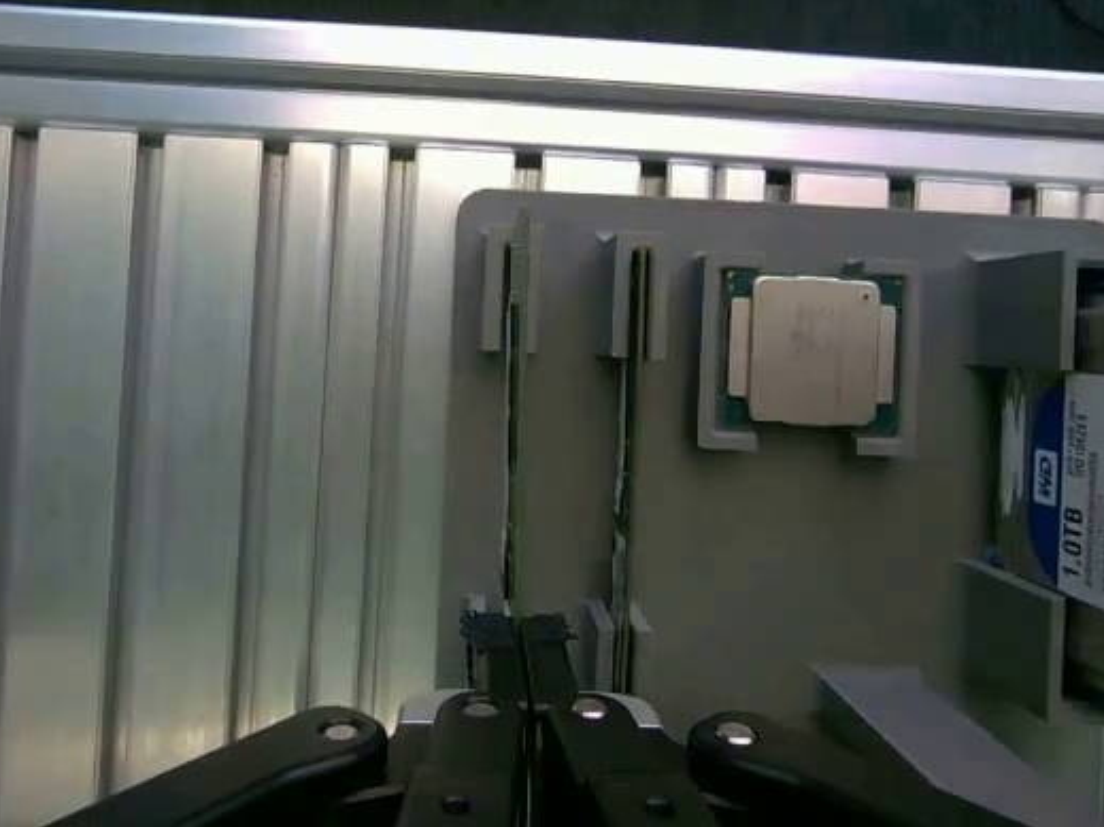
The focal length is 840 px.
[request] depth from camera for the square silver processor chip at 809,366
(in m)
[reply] Depth: 0.242 metres.
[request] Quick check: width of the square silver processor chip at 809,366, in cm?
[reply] 4.4 centimetres, roughly.
